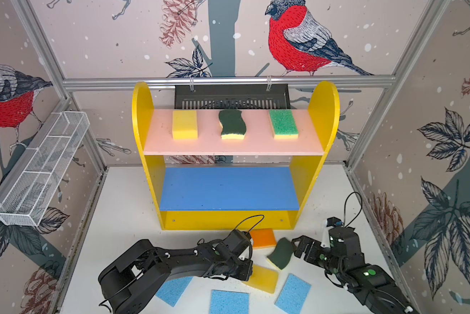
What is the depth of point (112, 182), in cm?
119.7
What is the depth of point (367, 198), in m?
1.150
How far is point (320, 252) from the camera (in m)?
0.721
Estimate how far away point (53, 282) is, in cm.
91.3
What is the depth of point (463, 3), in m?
0.699
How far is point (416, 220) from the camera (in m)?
0.864
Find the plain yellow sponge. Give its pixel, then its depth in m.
(184, 124), 0.735 m
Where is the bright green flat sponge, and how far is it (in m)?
(283, 122), 0.752 m
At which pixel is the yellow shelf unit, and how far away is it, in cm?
(183, 198), 93.2 cm
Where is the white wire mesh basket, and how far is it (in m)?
(29, 196), 0.726 m
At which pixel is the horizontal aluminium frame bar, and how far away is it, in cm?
(66, 81), 93.5 cm
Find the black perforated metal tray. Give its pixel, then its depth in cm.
(245, 97), 108.6 cm
